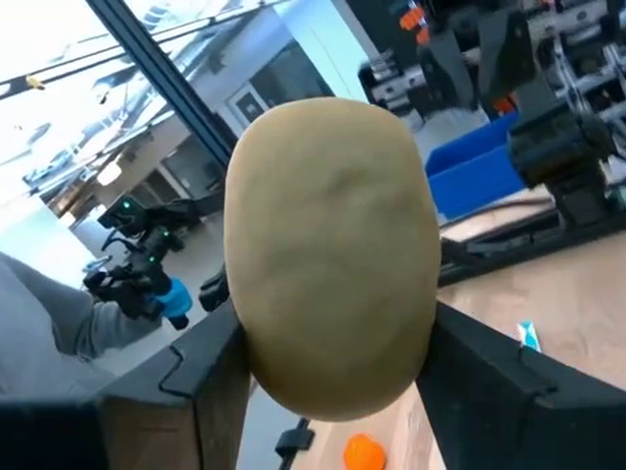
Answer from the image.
Before the grasp: does the kiwi fit within a 3 inches grip aperture? (Y/N) -> Y.
